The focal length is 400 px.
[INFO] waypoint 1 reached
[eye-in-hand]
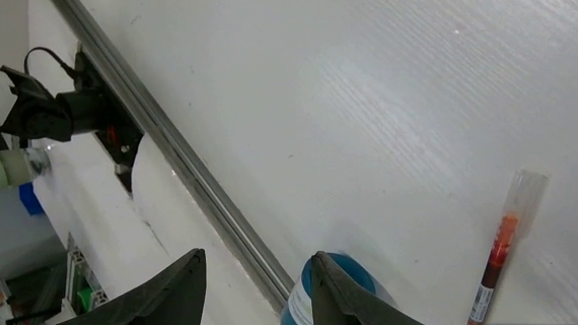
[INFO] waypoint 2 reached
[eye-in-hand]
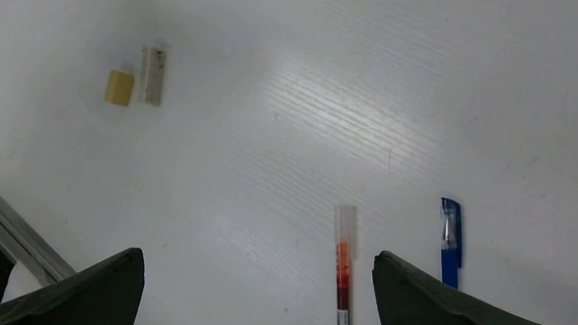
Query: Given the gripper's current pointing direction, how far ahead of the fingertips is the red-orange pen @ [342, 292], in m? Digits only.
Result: 0.071
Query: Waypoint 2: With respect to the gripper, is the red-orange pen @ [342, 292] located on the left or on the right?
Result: right
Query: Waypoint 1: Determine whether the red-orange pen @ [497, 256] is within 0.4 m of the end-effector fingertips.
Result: yes
